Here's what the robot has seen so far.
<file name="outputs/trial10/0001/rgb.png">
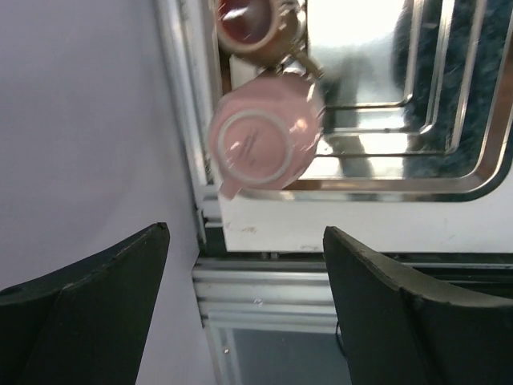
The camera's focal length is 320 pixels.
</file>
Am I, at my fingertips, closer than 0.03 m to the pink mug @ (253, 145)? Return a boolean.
false
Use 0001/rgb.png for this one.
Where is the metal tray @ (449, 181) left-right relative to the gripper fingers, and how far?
0.182 m to the right
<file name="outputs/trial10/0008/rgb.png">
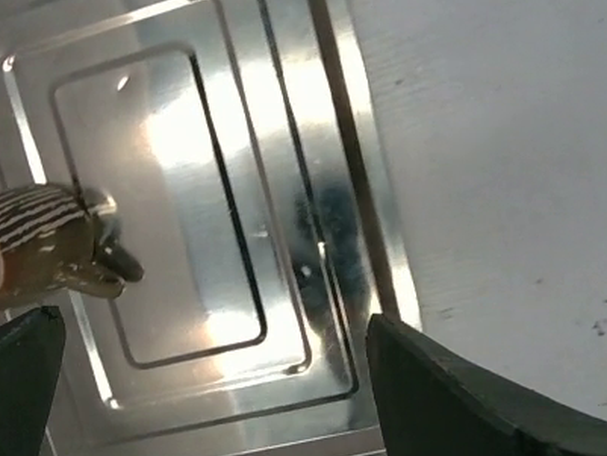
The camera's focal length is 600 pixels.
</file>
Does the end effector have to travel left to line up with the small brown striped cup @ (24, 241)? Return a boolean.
true
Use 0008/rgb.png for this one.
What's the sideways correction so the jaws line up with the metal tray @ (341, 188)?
0.063 m to the right
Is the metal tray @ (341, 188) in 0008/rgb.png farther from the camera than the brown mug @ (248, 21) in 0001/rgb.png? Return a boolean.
true
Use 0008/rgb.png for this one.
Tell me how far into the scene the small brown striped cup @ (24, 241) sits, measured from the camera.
about 0.284 m
